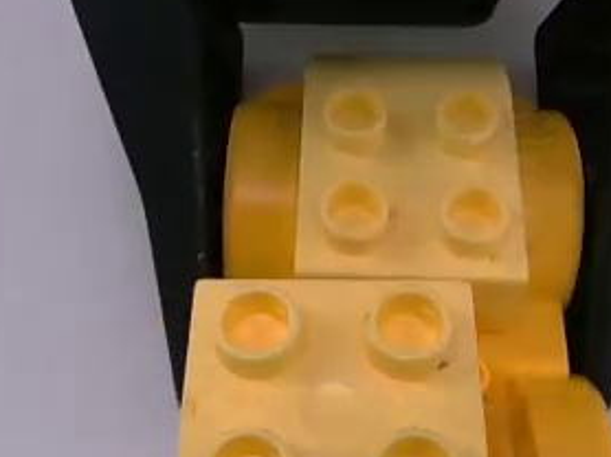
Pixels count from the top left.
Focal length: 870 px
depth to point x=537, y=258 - 12.7 cm.
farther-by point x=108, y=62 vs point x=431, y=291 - 2.1 cm.
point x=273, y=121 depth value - 13.2 cm.
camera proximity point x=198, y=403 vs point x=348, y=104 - Point x=198, y=403.
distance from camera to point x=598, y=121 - 12.7 cm.
